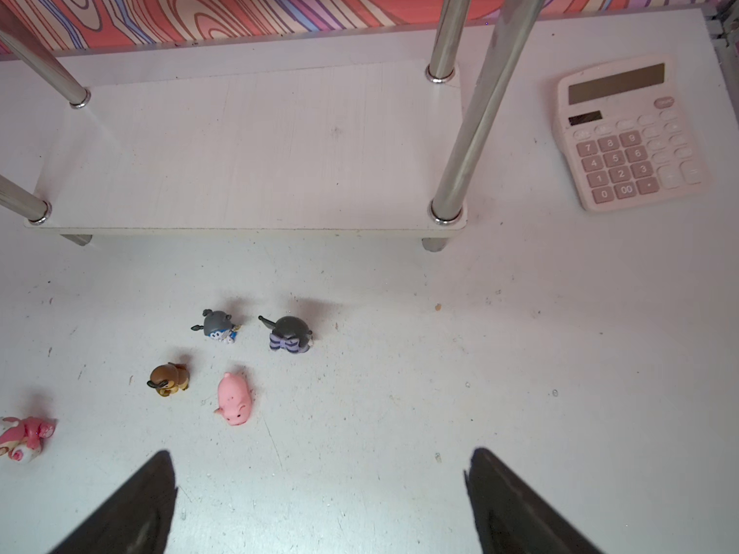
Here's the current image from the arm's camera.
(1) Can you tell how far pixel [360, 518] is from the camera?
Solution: 30.8 cm
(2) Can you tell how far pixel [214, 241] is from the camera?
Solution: 39.7 cm
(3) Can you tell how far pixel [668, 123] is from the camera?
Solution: 41.9 cm
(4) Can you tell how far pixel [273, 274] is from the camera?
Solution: 38.3 cm
